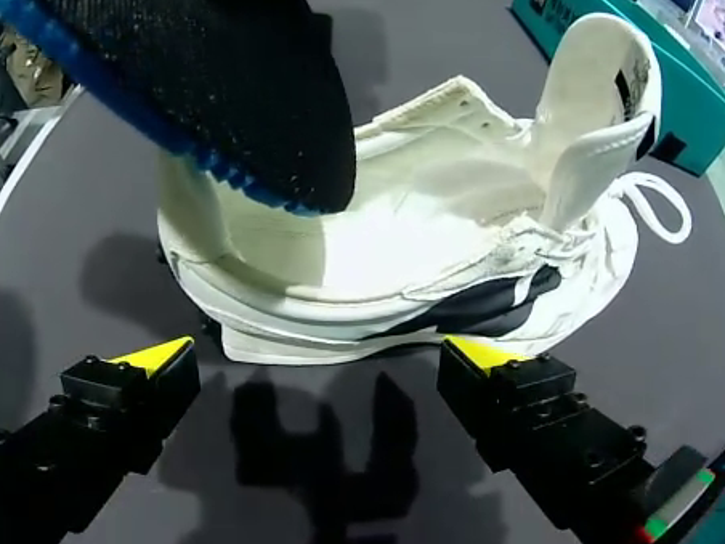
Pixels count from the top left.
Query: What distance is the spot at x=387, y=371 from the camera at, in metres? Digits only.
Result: 0.185
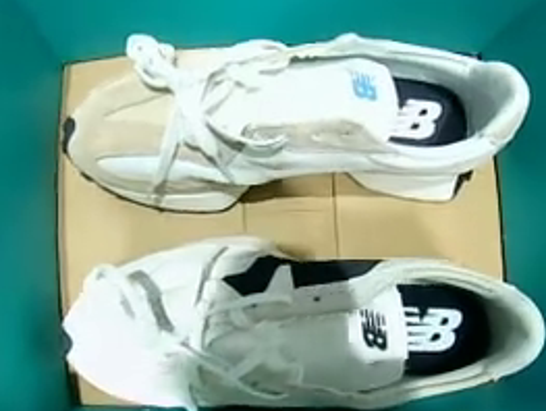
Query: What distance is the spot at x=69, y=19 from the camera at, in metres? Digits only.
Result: 0.268
